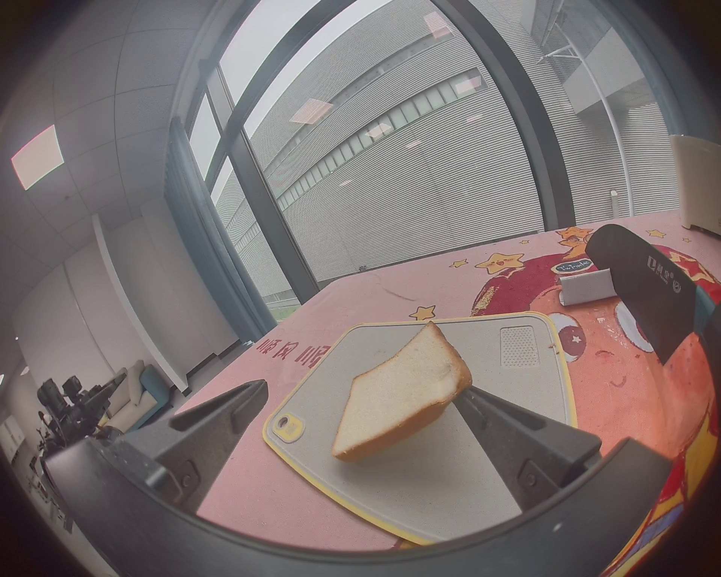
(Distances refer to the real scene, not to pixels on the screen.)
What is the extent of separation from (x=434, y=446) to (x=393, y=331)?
0.507 feet

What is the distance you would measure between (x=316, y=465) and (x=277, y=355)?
0.24 m

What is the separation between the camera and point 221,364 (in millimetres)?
2394

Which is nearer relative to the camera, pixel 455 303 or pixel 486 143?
pixel 455 303

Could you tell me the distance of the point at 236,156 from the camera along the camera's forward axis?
1.06 metres

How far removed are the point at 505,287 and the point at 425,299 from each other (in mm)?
116

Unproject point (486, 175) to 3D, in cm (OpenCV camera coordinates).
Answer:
(49.0, -43.4, 60.8)

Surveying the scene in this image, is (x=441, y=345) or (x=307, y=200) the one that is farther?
(x=307, y=200)

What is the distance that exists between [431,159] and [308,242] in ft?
3.04

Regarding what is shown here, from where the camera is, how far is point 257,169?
118.0cm

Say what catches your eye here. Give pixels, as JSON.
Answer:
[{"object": "board", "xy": [481, 481]}]

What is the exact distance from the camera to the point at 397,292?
0.36 metres

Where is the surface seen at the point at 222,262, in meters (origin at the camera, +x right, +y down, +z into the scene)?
(-1.282, -0.245, 1.593)

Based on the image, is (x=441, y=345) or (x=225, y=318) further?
(x=225, y=318)

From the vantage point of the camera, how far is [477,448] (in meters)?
0.09

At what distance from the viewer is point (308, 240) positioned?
130.4 centimetres

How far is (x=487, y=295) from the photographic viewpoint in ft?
0.74

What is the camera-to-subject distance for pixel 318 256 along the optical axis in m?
1.33
